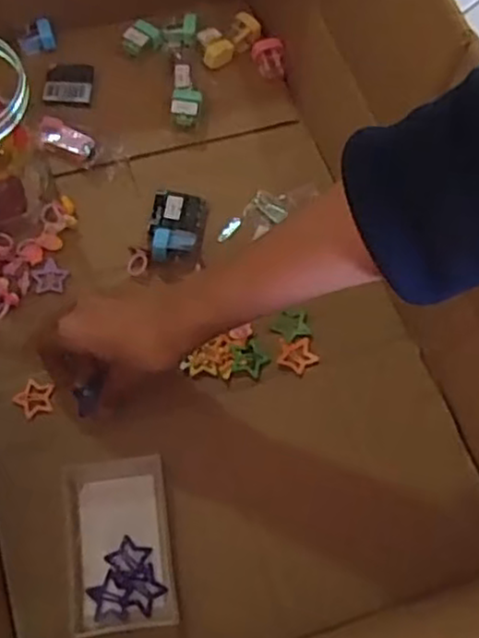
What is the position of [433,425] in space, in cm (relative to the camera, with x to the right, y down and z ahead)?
(13.1, 7.1, 49.7)

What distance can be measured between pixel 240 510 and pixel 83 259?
218 millimetres

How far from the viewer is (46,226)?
0.53m

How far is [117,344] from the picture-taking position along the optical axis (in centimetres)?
42.1

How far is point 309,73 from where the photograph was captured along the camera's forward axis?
22.74 inches

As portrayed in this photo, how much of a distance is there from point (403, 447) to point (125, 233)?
259mm

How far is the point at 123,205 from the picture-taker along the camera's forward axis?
21.83 inches

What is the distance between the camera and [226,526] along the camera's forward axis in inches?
18.17

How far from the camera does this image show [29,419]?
0.48 metres

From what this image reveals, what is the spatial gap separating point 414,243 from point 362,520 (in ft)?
0.79

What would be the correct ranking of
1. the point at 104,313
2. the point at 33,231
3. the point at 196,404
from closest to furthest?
1. the point at 104,313
2. the point at 196,404
3. the point at 33,231

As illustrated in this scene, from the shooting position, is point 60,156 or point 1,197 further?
point 60,156

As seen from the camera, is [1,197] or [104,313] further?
[1,197]

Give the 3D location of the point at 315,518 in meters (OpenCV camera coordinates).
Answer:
(0.048, 0.128, 0.470)

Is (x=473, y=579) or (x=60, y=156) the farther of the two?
(x=60, y=156)

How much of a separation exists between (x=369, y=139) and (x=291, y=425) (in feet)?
0.76

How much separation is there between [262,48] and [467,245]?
0.37m

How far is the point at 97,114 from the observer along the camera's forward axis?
571mm

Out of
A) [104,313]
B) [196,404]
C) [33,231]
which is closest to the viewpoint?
[104,313]

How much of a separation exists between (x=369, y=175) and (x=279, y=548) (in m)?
0.26

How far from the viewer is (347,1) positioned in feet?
1.70

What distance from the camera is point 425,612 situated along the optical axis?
1.496ft

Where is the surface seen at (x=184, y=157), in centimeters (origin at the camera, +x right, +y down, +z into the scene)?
(-4.6, -13.4, 56.6)
